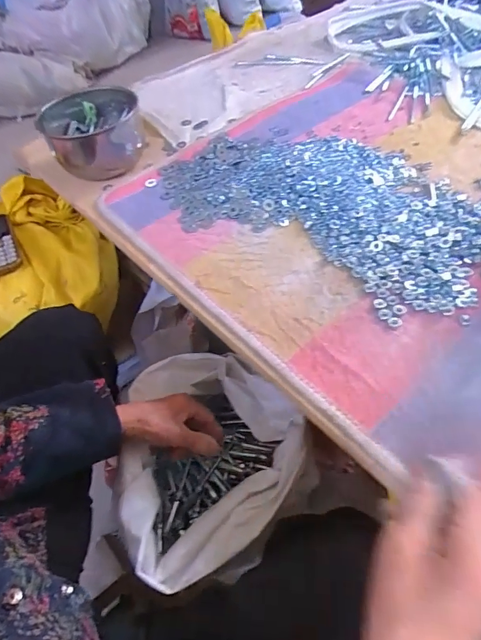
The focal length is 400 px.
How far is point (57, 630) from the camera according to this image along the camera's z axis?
0.928 ft

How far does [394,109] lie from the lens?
2.427 feet

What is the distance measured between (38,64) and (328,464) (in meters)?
1.92

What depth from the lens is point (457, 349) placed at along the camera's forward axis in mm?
436

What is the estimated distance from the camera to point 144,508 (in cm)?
48.9

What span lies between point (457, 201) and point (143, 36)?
80.77 inches

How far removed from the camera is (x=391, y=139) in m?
0.69

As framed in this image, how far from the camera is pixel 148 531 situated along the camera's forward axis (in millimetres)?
473

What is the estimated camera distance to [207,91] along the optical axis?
849mm

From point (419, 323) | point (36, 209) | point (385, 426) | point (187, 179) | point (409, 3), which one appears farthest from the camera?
point (409, 3)

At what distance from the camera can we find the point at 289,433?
52.9 cm

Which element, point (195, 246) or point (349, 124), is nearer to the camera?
point (195, 246)

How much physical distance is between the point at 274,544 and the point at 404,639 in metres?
0.23

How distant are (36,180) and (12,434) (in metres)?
0.48

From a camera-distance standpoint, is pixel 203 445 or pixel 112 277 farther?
pixel 112 277

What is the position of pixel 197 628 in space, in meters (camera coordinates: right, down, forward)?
(-0.042, 0.297, 0.393)

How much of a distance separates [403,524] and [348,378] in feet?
0.59

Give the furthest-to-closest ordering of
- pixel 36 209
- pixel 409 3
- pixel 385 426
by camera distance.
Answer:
1. pixel 409 3
2. pixel 36 209
3. pixel 385 426

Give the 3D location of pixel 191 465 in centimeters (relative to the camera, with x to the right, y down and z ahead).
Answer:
(-7.4, 22.0, 61.4)

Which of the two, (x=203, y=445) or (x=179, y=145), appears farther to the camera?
(x=179, y=145)

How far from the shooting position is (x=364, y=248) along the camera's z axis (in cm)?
52.4

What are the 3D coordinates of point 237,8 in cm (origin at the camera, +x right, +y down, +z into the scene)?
(-1.5, -156.6, 201.8)

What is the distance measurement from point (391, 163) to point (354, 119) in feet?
0.53
